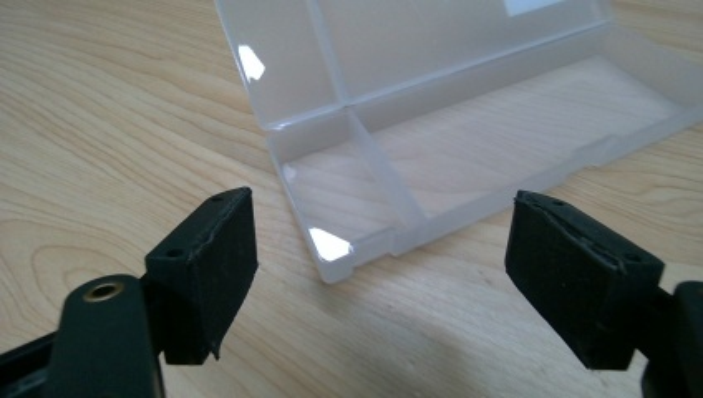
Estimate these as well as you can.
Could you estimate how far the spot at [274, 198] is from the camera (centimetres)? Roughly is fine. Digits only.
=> 17
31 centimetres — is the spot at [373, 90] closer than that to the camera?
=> Yes.
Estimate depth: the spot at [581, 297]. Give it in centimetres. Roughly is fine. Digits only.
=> 7
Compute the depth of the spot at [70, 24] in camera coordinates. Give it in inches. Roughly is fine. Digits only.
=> 11
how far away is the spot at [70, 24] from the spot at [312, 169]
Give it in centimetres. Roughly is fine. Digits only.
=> 24
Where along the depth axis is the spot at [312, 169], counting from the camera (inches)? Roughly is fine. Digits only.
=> 7
